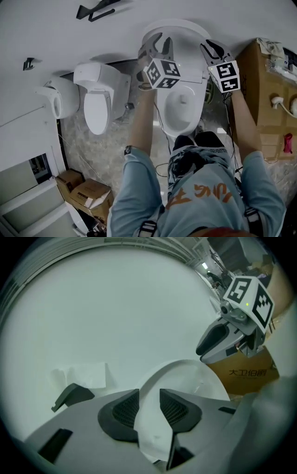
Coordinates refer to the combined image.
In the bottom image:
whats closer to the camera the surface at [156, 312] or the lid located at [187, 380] The lid located at [187, 380]
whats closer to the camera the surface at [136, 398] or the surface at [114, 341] The surface at [136, 398]
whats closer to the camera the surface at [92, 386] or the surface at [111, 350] The surface at [92, 386]
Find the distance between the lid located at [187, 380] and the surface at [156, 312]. Approximately 404 millimetres
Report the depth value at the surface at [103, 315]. Approximately 275 millimetres
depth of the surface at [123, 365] Approximately 299 millimetres
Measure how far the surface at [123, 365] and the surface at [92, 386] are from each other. Approximately 154 millimetres
